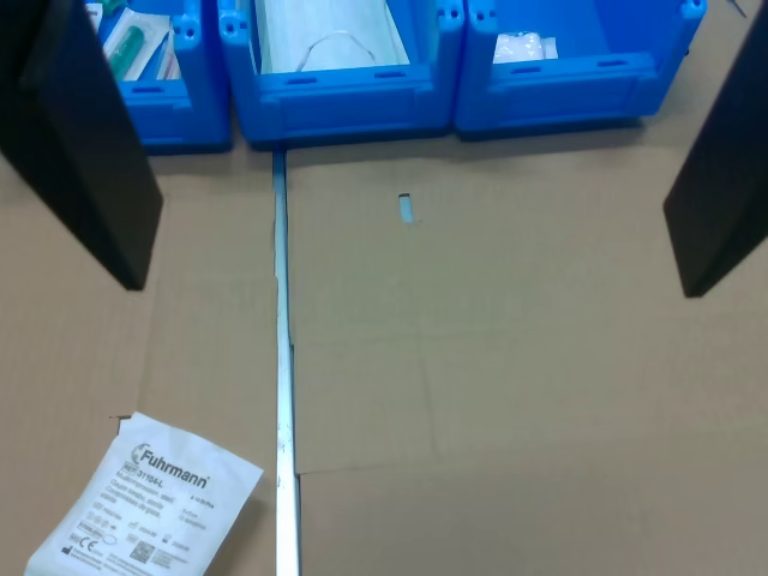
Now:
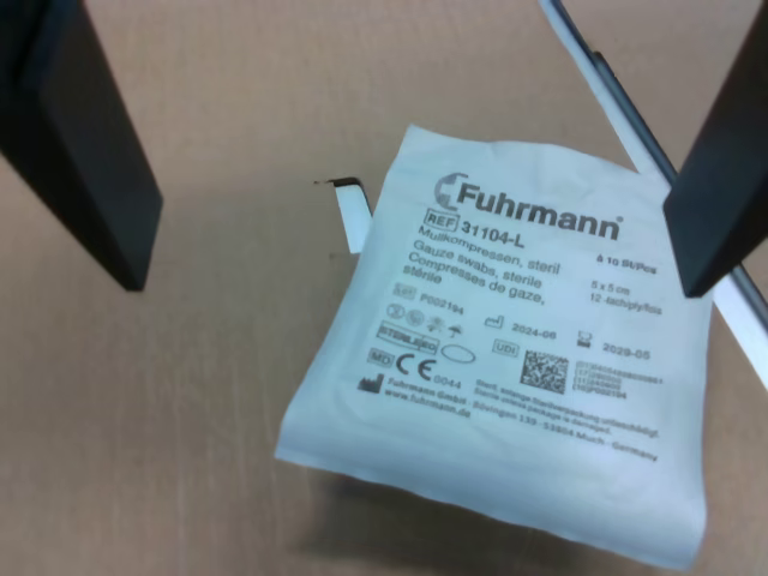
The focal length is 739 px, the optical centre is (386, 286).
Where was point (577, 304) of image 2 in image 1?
[171, 520]
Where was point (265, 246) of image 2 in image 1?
[72, 454]
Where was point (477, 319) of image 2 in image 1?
[125, 523]
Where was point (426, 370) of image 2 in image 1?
[91, 546]
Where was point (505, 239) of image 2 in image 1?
[155, 482]
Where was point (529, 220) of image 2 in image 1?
[169, 473]
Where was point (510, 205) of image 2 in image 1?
[163, 464]
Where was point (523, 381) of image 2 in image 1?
[131, 555]
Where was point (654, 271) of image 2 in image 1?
[212, 507]
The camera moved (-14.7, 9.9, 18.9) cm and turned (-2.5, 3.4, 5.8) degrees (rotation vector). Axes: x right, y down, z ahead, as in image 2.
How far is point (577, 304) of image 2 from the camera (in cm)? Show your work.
Same point in image 1: (171, 520)
Lens distortion: small
With the camera's turn undone = (171, 520) rotated by (2.5, -3.4, -5.8) degrees = (149, 512)
Shift in x = 149 - 577 = -428 px
Pixels from centre = 149 - 386 = -237 px
Depth = (focal length * move right - pixels from centre * move ahead) / shift = (739 * (-14.7) - (-237) * 18.9) / (-428) = (-10863.3 - (-4479.3)) / (-428) = -6384 / (-428) = 14.9 cm
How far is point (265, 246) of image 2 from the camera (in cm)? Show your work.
Same point in image 1: (72, 454)
Lens distortion: small
With the camera's turn undone = (72, 454) rotated by (2.5, -3.4, -5.8) degrees = (40, 458)
Shift in x = 40 - 265 = -225 px
Pixels from centre = 40 - 386 = -346 px
Depth = (focal length * move right - pixels from centre * move ahead) / shift = (739 * (-14.7) - (-346) * 18.9) / (-225) = (-10863.3 - (-6539.4)) / (-225) = -4323.9 / (-225) = 19.2 cm
